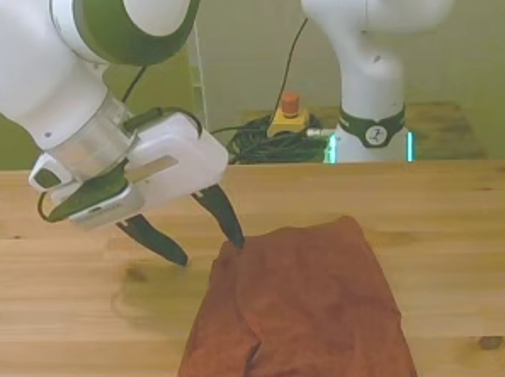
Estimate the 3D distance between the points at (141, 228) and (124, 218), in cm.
2.3
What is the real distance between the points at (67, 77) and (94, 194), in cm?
14.9
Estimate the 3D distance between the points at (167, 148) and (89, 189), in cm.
12.2
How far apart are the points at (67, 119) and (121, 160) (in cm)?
7.0
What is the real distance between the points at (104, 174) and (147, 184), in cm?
4.4
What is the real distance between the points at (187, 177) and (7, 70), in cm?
18.9
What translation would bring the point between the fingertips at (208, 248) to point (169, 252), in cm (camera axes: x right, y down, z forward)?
-4.6, 0.4, 0.4
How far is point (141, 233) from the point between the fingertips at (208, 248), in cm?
7.7
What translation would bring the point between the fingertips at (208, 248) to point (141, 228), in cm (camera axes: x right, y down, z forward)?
-7.2, -2.4, -2.4
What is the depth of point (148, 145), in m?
0.638
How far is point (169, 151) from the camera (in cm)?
64.0
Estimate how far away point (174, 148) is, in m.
0.635
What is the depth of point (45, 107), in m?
0.598
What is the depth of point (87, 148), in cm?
62.6
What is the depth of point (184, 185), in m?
0.672
